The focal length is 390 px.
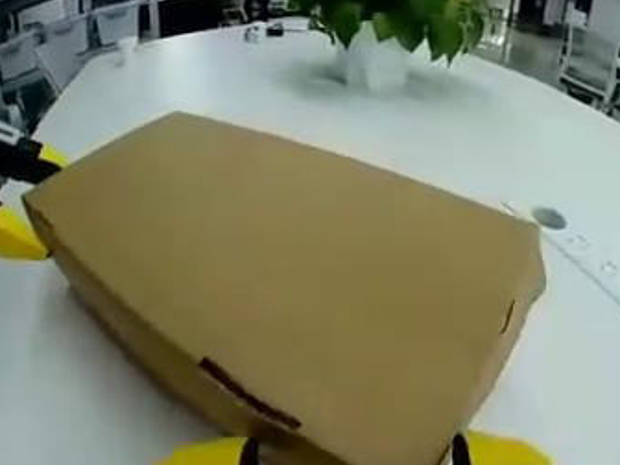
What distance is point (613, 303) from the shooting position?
0.807ft

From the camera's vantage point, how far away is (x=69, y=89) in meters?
0.912

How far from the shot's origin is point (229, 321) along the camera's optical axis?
131 millimetres

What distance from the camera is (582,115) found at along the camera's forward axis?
0.652 m

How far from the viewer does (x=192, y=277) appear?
150 millimetres

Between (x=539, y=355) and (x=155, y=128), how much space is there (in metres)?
0.325

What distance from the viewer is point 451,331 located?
123 mm

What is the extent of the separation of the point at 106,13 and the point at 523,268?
8.216ft

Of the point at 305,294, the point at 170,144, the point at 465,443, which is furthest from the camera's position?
the point at 170,144

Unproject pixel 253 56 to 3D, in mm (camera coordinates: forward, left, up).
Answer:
(935, 154, 459)

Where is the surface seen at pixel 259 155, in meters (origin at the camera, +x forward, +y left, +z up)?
(0.231, 0.031, 0.046)

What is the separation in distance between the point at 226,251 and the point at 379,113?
46.5cm

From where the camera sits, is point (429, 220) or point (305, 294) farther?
point (429, 220)

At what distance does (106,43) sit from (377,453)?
253.8 cm

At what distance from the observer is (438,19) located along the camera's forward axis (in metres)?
0.523

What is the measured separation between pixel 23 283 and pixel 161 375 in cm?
23.0

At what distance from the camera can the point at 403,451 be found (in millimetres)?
91

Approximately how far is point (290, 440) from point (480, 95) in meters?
0.748

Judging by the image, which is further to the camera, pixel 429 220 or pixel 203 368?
pixel 429 220

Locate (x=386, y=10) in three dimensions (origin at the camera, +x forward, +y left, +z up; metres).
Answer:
(0.537, -0.110, 0.356)

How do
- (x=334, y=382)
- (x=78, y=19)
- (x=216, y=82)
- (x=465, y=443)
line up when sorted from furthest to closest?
(x=78, y=19) > (x=216, y=82) > (x=334, y=382) > (x=465, y=443)

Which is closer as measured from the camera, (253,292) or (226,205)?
(253,292)

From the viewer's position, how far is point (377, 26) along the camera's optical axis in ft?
1.748
